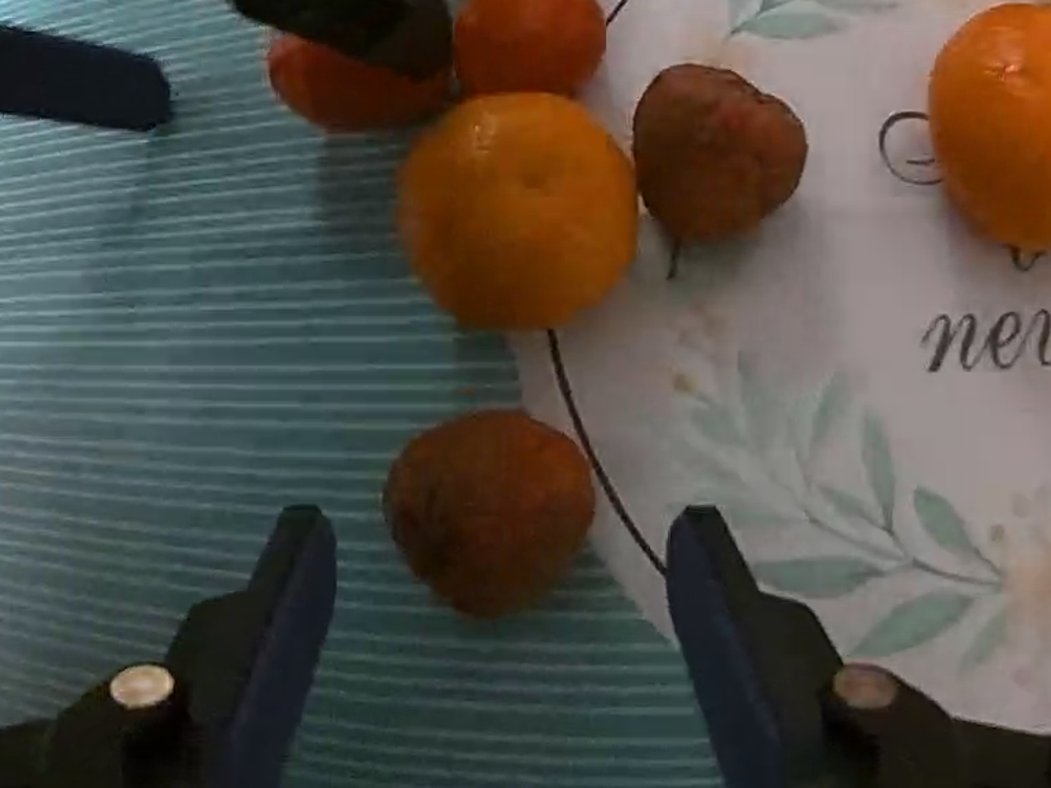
How far is the brown rough-skinned fruit at column 485, row 498 from me, looking through this camera? Use centimeters. Answer in JSON. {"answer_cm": 12.0}
Tell me how wide the brown rough-skinned fruit at column 485, row 498 is. Use centimeters. Answer in JSON. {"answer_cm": 3.1}
